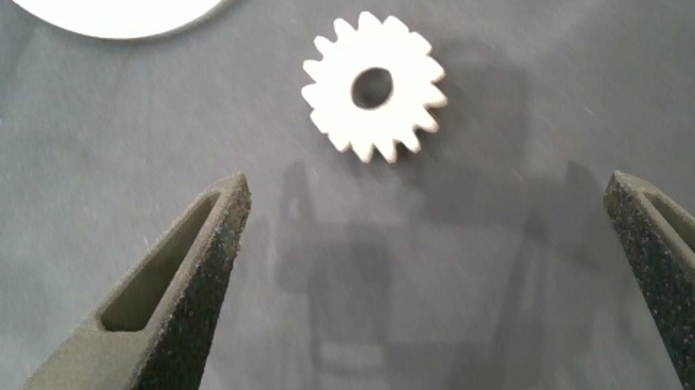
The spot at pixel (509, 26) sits 6.1in from the camera.
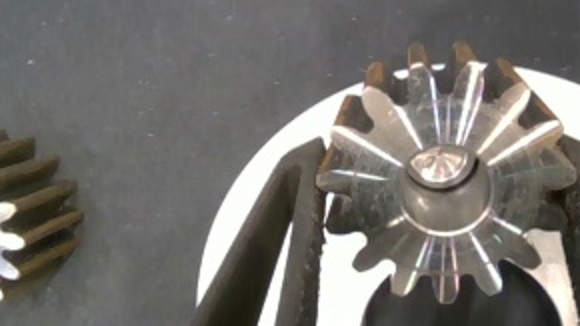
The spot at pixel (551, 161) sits 4.0in from the camera.
